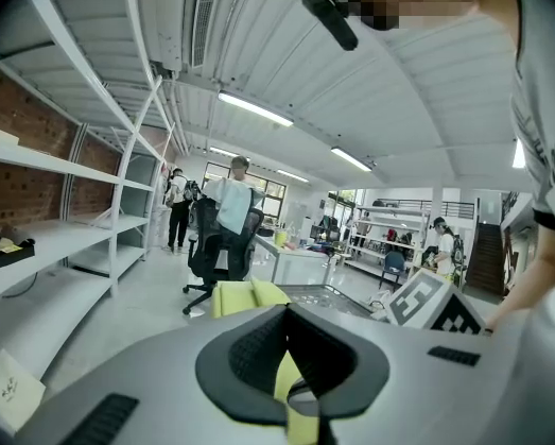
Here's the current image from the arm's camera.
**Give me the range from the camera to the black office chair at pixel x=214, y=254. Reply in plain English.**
Looking through the camera, the black office chair at pixel x=214, y=254 is about 1.18 meters away.

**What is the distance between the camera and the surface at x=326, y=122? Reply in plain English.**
The surface at x=326, y=122 appears at a camera distance of 2.56 meters.

